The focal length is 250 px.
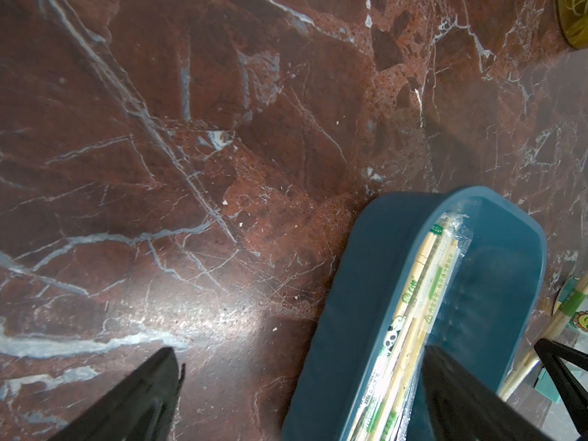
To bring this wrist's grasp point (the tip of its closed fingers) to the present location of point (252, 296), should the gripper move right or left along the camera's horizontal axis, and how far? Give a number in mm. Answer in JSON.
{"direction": "left", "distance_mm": 29}

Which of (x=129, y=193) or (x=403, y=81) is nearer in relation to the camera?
(x=129, y=193)

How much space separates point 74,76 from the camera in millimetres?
107

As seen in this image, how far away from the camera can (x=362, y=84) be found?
0.165 metres

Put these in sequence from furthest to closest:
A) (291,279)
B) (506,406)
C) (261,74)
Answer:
(291,279), (261,74), (506,406)

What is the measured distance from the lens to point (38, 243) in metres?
0.113

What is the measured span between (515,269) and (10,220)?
32.3cm

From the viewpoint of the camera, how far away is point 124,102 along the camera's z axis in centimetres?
11.5

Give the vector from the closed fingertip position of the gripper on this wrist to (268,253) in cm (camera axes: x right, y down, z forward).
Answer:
(-1.8, -3.0, 6.6)

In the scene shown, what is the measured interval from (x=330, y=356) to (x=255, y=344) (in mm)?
52

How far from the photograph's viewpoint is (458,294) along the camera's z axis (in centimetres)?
23.7

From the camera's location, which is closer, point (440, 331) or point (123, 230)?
point (123, 230)

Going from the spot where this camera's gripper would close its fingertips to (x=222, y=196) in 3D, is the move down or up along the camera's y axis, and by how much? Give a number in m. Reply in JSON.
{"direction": "up", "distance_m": 0.063}

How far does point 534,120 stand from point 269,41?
0.298 metres

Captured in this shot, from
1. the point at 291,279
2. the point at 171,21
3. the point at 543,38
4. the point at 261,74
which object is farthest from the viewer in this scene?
the point at 543,38

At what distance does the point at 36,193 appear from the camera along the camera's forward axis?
0.109 meters

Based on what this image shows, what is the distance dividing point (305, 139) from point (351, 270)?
0.277 feet

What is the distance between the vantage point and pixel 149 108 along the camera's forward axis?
0.120 metres

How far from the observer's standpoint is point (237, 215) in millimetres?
148

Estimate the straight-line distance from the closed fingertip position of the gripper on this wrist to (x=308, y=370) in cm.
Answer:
9.6

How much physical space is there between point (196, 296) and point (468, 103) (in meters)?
0.258

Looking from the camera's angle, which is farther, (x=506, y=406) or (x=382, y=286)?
(x=382, y=286)

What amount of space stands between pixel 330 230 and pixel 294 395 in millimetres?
119

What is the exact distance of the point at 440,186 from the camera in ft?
0.715

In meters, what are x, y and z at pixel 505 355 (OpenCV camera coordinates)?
(0.175, 0.104, 0.200)

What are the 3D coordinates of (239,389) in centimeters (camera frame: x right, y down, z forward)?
(-3.8, 11.1, 17.4)

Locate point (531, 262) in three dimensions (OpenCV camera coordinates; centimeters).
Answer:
(18.8, 3.1, 19.0)
